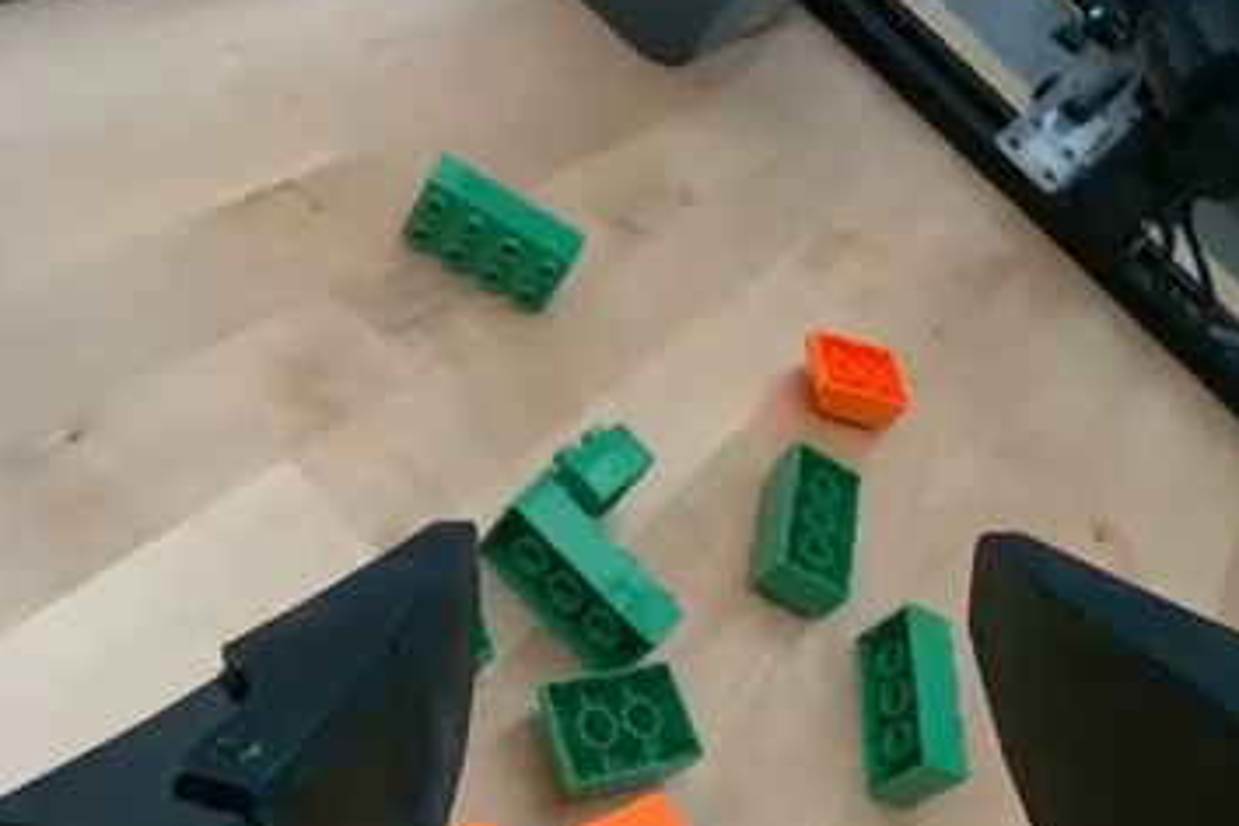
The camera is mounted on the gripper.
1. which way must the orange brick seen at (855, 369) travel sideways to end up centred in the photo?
left
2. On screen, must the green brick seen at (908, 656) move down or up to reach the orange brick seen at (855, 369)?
up
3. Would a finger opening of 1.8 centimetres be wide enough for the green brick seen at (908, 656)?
no
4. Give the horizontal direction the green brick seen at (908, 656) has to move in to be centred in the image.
left
